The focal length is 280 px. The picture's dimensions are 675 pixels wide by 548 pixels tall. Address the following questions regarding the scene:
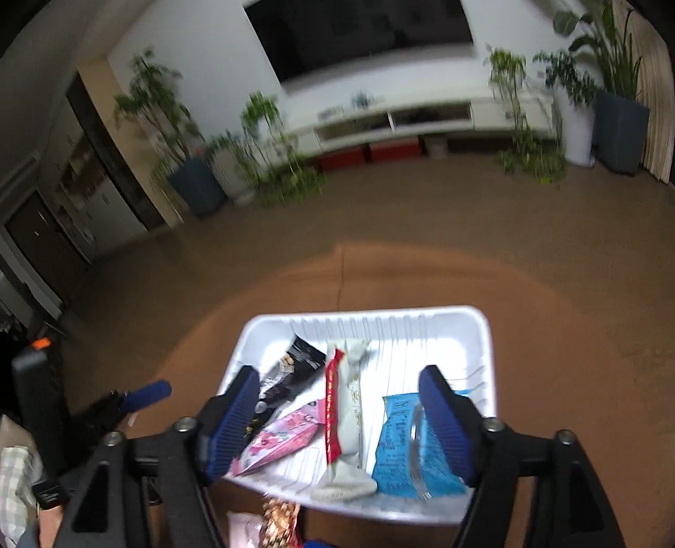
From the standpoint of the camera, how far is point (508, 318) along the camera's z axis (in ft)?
0.814

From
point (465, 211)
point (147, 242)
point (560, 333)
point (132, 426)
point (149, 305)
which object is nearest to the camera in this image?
point (560, 333)

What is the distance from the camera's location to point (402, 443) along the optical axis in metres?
0.176

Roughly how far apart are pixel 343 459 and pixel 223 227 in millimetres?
2106

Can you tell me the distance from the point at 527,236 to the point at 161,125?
2788mm

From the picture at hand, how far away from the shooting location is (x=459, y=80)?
139.1 centimetres

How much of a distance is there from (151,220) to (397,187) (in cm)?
274.3

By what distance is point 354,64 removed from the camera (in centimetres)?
147.4

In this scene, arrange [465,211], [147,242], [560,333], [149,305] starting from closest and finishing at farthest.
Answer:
[560,333] < [465,211] < [149,305] < [147,242]

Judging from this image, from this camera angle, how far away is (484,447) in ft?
0.191

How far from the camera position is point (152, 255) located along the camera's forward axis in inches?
91.44

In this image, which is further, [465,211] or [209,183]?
[209,183]

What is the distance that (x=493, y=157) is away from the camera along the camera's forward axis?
1487 millimetres

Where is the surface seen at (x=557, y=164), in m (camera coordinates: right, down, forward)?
(1.291, -0.688, 1.156)

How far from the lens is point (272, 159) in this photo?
185.2 centimetres

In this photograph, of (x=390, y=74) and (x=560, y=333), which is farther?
(x=390, y=74)

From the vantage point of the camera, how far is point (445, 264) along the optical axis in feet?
1.086

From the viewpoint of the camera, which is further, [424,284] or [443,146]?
[443,146]

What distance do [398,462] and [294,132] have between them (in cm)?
190.4

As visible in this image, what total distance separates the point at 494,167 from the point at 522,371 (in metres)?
1.609

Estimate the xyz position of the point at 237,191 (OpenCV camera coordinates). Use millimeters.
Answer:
(-800, -673, 2057)

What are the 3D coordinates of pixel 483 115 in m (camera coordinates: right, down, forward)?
(0.826, -0.931, 1.239)

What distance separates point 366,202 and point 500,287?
1325mm
